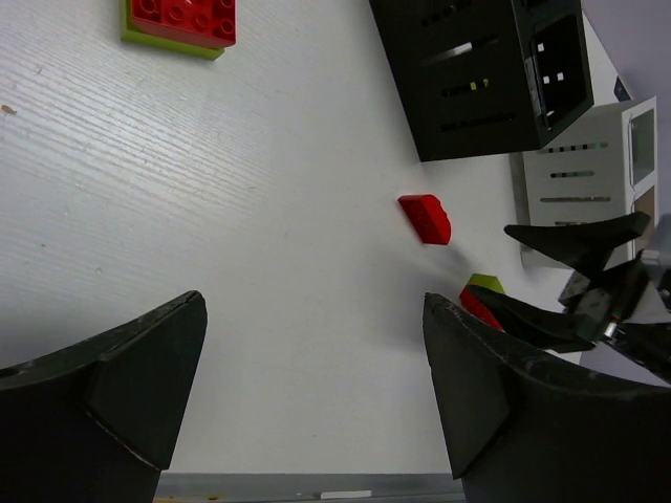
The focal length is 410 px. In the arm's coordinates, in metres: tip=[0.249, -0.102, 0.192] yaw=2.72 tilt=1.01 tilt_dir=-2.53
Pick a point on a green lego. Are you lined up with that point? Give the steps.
Green lego: pixel (131, 34)
Going straight down, the gripper lands at: (161, 264)
Error right in the picture ~ -0.020 m
Error up in the picture ~ 0.148 m
Picture right, in the arm's axes = (cos(yaw), sin(yaw)) = (cos(2.72), sin(2.72)) = (-0.912, 0.409)
Picture up, in the arm's axes = (-sin(yaw), cos(yaw)) = (-0.409, -0.912)
Move = error right * picture right + error up * picture up = -0.020 * (-0.912, 0.409) + 0.148 * (-0.409, -0.912) = (-0.042, -0.143) m
New position = tip + move = (0.249, -0.102) + (-0.042, -0.143) = (0.207, -0.245) m
Length of the move = sqrt((-0.042)**2 + (-0.143)**2) = 0.149 m
Lined up (within 0.02 m)? 0.149 >= 0.02, so no
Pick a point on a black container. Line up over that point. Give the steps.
Black container: pixel (493, 72)
Going straight down, the gripper lands at: (161, 264)
Error right in the picture ~ 0.227 m
Error up in the picture ~ 0.151 m
Picture right, in the arm's axes = (cos(yaw), sin(yaw)) = (cos(2.72), sin(2.72)) = (-0.912, 0.409)
Picture up, in the arm's axes = (-sin(yaw), cos(yaw)) = (-0.409, -0.912)
Move = error right * picture right + error up * picture up = 0.227 * (-0.912, 0.409) + 0.151 * (-0.409, -0.912) = (-0.269, -0.045) m
New position = tip + move = (0.249, -0.102) + (-0.269, -0.045) = (-0.020, -0.147) m
Length of the move = sqrt((-0.269)**2 + (-0.045)**2) = 0.273 m
Lined up before moving (within 0.02 m)? 0.273 >= 0.02, so no
